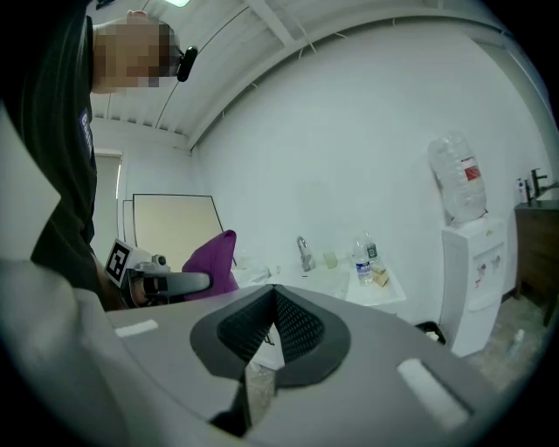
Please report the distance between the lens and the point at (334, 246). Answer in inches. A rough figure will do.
around 34 in
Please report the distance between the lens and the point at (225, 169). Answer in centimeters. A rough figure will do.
around 140 cm
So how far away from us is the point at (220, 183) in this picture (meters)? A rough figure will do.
around 1.46 m
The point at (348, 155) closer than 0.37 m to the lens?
no
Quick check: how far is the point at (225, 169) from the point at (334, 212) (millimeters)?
around 1244 mm
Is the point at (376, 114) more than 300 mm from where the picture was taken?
yes
